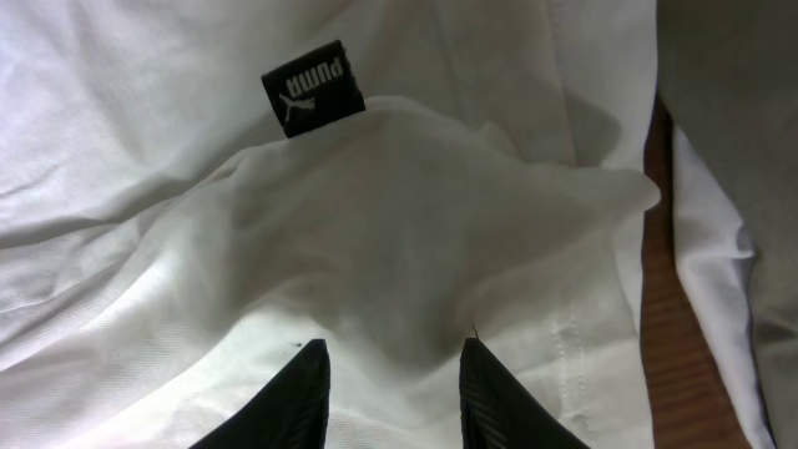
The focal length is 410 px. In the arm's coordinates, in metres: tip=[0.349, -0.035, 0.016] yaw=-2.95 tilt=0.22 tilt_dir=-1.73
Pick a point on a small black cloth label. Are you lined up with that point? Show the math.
Small black cloth label: at (312, 86)
Going straight down, the gripper lands at: (389, 328)
Error right in the image ≈ -0.019 m
Error up in the image ≈ 0.065 m
Image right, in the arm's axes = (cos(yaw), sin(yaw)) = (cos(-2.95), sin(-2.95)) = (-0.982, -0.190)
Image up, in the arm's axes = (-sin(yaw), cos(yaw)) = (0.190, -0.982)
Move = error right × image right + error up × image up = -0.019 × (-0.982, -0.190) + 0.065 × (0.190, -0.982) = (0.031, -0.060) m
New position = tip + move = (0.349, -0.035) + (0.031, -0.060) = (0.380, -0.095) m
Length of the move = √(0.031² + (-0.060)²) = 0.068 m
Lined up (within 0.02 m)? 0.068 ≥ 0.02, so no
